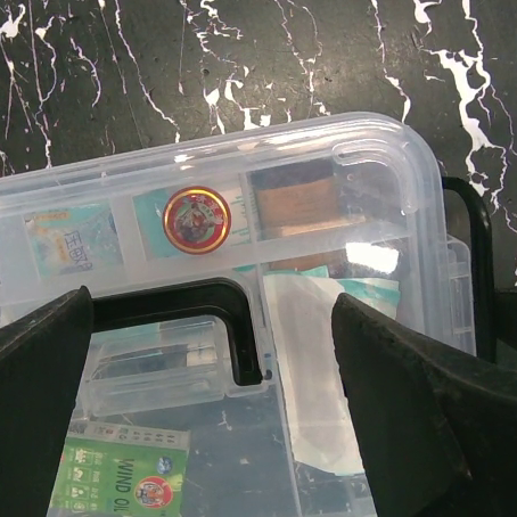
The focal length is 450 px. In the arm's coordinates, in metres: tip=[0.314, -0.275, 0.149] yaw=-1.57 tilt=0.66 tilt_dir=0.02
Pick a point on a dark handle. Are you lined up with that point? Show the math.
Dark handle: at (219, 297)
Spot straight below the gripper: (209, 301)
Gap right in the picture ≈ 0.003 m
Gap up in the picture ≈ 0.002 m
Picture right, in the arm's axes = (cos(yaw), sin(yaw)) = (cos(-1.57), sin(-1.57)) = (0.001, -1.000)
Picture up, in the arm's axes = (-sin(yaw), cos(yaw)) = (1.000, 0.001)
Move = gap right · picture right + gap up · picture up = 0.003 · (0.001, -1.000) + 0.002 · (1.000, 0.001) = (0.002, -0.003) m
Goal = tip + move = (0.314, -0.275) + (0.002, -0.003) = (0.316, -0.278) m
Distance to move = √(0.002² + (-0.003)²) = 0.004 m
Lined up (within 0.02 m)? 0.004 < 0.02, so yes
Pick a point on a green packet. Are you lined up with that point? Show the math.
Green packet: at (117, 468)
Spot straight below the gripper: (209, 301)
Gap right in the picture ≈ -0.036 m
Gap up in the picture ≈ -0.072 m
Picture right, in the arm's axes = (cos(yaw), sin(yaw)) = (cos(-1.57), sin(-1.57)) = (0.001, -1.000)
Picture up, in the arm's axes = (-sin(yaw), cos(yaw)) = (1.000, 0.001)
Move = gap right · picture right + gap up · picture up = -0.036 · (0.001, -1.000) + (-0.072) · (1.000, 0.001) = (-0.072, 0.036) m
Goal = tip + move = (0.314, -0.275) + (-0.072, 0.036) = (0.242, -0.239) m
Distance to move = √((-0.072)² + 0.036²) = 0.080 m
Lined up (within 0.02 m)? 0.080 ≥ 0.02, so no
